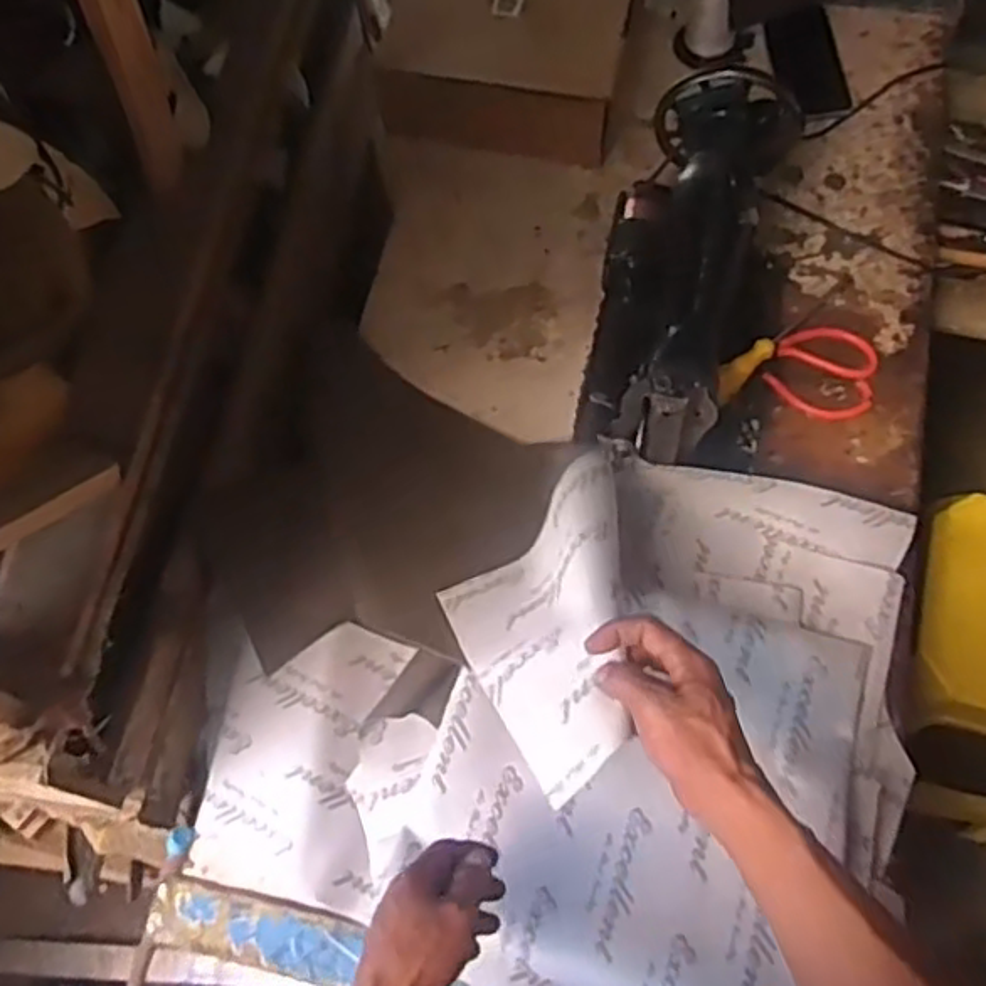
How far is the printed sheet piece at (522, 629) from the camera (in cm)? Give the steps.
Endpoints: (564, 470), (583, 787)
Physical size: about 23.5 cm
Apparent size = sqrt((583 - 564)^2 + (787 - 470)^2) = 318 px
Focal length: about 950 px
Depth = focal length * physical size / apparent size = 950 * 23.5 / 318 = 70.2 cm
